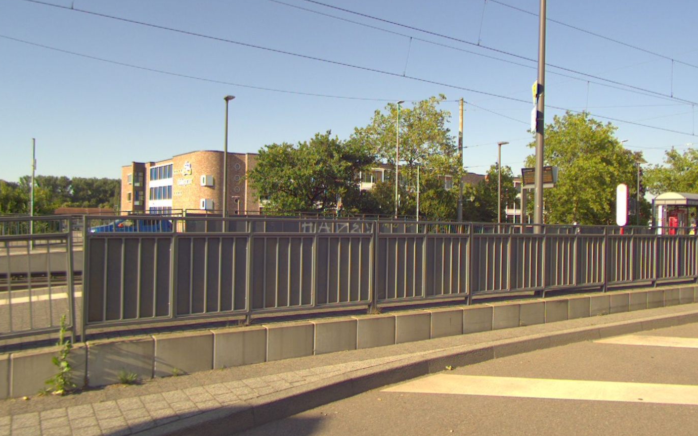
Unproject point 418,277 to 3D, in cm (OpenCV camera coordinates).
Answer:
(78, 65, 572)

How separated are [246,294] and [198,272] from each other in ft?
1.69

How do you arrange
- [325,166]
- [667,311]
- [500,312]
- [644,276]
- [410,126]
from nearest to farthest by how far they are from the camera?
[500,312] < [667,311] < [644,276] < [325,166] < [410,126]

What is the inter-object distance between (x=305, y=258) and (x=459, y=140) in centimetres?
4040

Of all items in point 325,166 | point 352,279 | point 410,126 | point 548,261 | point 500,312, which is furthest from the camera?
point 410,126

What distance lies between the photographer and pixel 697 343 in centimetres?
645

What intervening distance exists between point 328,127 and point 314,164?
4.35 meters

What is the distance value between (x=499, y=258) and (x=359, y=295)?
2.20 metres

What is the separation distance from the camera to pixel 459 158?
43.4 m

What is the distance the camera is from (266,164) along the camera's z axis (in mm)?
34990

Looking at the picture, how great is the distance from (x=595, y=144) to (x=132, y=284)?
53064 millimetres

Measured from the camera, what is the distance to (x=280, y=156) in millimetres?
36162

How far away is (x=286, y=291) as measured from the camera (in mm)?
4754

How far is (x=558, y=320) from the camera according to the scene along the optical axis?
681 centimetres

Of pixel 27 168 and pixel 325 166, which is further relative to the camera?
pixel 325 166

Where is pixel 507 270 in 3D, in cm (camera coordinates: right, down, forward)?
(203, 65, 662)

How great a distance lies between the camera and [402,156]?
40.7 metres

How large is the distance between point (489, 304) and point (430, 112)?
33.9 metres

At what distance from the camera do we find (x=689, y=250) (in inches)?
367

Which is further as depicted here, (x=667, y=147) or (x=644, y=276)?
(x=667, y=147)

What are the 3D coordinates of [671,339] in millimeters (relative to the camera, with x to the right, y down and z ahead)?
(4039, 1466, 6589)

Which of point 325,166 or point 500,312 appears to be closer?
point 500,312

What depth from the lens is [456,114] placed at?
43.5 metres
